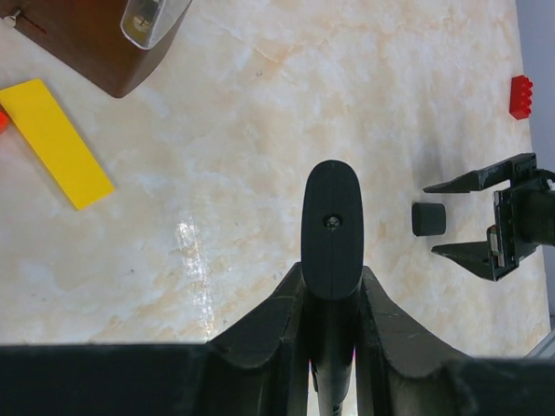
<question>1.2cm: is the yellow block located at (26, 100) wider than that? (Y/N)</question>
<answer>Y</answer>
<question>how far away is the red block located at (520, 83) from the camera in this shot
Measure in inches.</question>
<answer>26.0in</answer>
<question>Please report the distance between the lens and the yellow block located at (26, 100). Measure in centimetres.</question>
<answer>22.5cm</answer>
